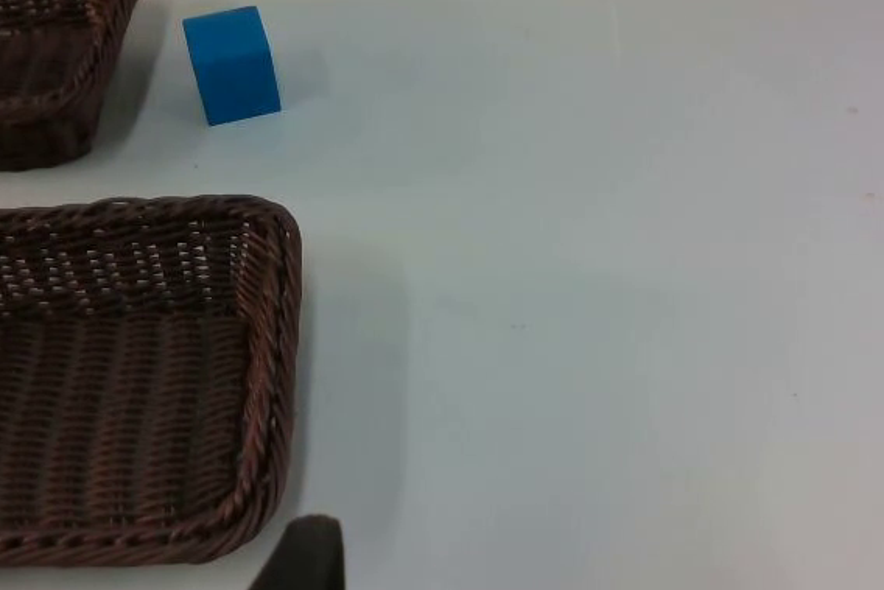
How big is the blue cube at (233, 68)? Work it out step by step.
Real size: about 6.6 cm
Endpoints: (221, 13), (244, 118)
Apparent size = sqrt((244 - 221)^2 + (118 - 13)^2) = 107 px
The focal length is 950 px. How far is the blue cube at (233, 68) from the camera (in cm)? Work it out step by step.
Depth = focal length * real size / apparent size = 950 * 6.6 / 107 = 58.6 cm
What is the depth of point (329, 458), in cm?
45.1
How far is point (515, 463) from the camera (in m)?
0.442
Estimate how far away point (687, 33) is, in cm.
64.2
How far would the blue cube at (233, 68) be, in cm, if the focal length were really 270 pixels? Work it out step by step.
Depth = focal length * real size / apparent size = 270 * 6.6 / 107 = 16.7 cm
